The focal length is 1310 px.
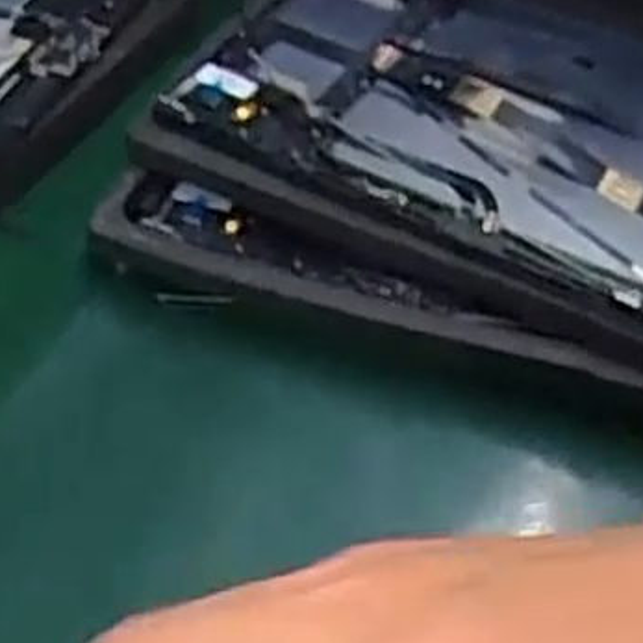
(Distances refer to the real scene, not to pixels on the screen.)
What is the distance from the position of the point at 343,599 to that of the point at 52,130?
11.07 inches

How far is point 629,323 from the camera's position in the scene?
418 millimetres

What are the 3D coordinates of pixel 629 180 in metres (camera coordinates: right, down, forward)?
(0.107, -0.049, 0.458)

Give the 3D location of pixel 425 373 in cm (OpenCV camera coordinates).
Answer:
(3.4, 1.6, 43.4)

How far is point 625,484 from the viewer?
0.420 metres

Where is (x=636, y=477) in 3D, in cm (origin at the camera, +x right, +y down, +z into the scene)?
(9.7, 4.7, 41.8)

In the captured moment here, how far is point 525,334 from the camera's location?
0.428 metres

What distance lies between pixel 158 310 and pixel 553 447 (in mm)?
141

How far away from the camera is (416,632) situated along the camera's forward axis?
0.261 m

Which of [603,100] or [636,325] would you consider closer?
[636,325]

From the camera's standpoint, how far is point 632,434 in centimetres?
41.9

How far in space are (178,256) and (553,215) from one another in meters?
0.127

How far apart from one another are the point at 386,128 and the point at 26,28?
6.62 inches

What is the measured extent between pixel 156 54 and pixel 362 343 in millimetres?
181

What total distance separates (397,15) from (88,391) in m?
0.197

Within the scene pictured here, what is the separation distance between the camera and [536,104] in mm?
482

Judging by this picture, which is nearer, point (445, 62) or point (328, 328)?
point (328, 328)

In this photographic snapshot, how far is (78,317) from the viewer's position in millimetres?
453

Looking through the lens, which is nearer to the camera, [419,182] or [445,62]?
[419,182]

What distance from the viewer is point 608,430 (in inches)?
16.59

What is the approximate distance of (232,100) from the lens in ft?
1.549
